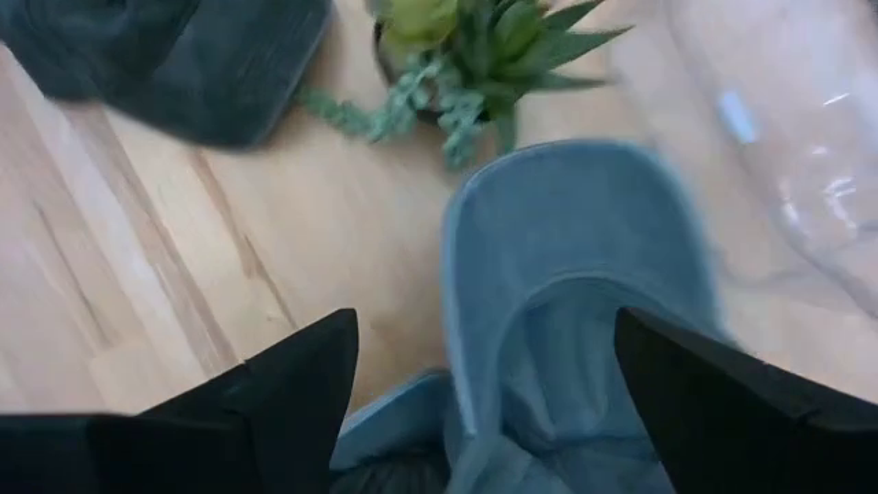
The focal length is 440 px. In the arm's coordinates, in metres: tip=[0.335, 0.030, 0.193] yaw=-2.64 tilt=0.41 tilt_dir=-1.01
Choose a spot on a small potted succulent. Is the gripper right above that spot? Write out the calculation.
Small potted succulent: at (468, 52)
Where the gripper would land: (467, 296)
Gap right in the picture ≈ 0.000 m
Gap up in the picture ≈ 0.128 m
Picture right, in the arm's axes = (cos(yaw), sin(yaw)) = (cos(-2.64), sin(-2.64)) = (-0.877, -0.481)
Picture up, in the arm's axes = (-sin(yaw), cos(yaw)) = (0.481, -0.877)
Move = gap right * picture right + gap up * picture up = 0.000 * (-0.877, -0.481) + 0.128 * (0.481, -0.877) = (0.062, -0.112) m
Goal = tip + move = (0.335, 0.030) + (0.062, -0.112) = (0.397, -0.082) m
Distance to move = sqrt(0.062^2 + (-0.112)^2) = 0.128 m
Lined up (within 0.02 m)? 0.128 >= 0.02, so no
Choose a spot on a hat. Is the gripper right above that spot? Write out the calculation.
Hat: at (194, 62)
Where the gripper would land: (467, 296)
Gap right in the picture ≈ -0.174 m
Gap up in the picture ≈ 0.147 m
Picture right, in the arm's axes = (cos(yaw), sin(yaw)) = (cos(-2.64), sin(-2.64)) = (-0.877, -0.481)
Picture up, in the arm's axes = (-sin(yaw), cos(yaw)) = (0.481, -0.877)
Move = gap right * picture right + gap up * picture up = -0.174 * (-0.877, -0.481) + 0.147 * (0.481, -0.877) = (0.223, -0.045) m
Goal = tip + move = (0.335, 0.030) + (0.223, -0.045) = (0.558, -0.015) m
Distance to move = sqrt(0.223^2 + (-0.045)^2) = 0.227 m
Lined up (within 0.02 m)? 0.227 >= 0.02, so no
